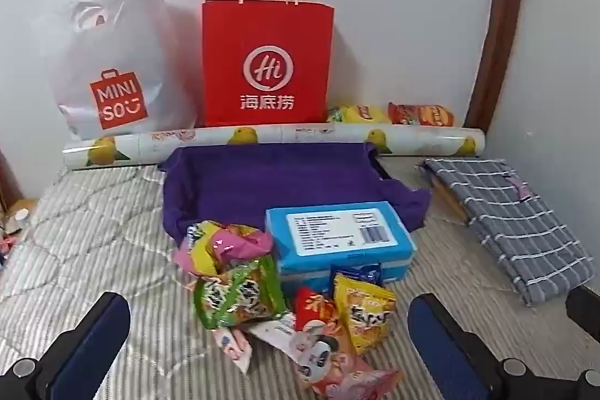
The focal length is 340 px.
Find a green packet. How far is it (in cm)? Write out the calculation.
Location: (246, 292)
Endpoints: (196, 308), (279, 283)
Apparent size = √((279 − 196)² + (308 − 283)²) = 87 px
Actual size ≈ 7.6 cm
Distance = focal length × actual size / apparent size = 340 × 7.6 / 87 = 29.7 cm
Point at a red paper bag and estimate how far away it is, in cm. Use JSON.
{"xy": [264, 51], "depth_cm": 53.1}
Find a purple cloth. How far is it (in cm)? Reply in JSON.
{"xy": [225, 184], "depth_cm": 52.0}
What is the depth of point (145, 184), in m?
0.519
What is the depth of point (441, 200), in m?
0.522
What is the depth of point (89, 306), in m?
0.322
